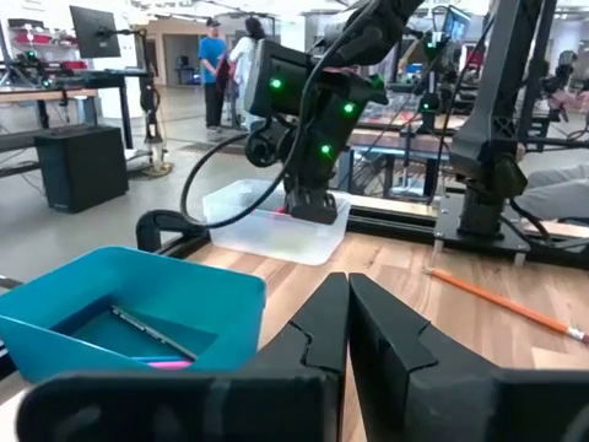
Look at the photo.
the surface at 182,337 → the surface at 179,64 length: 5.67 metres
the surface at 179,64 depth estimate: 5.41 metres
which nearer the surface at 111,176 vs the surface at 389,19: the surface at 389,19
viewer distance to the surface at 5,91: 2.93 metres
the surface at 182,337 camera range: 0.38 metres
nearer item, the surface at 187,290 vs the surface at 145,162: the surface at 187,290
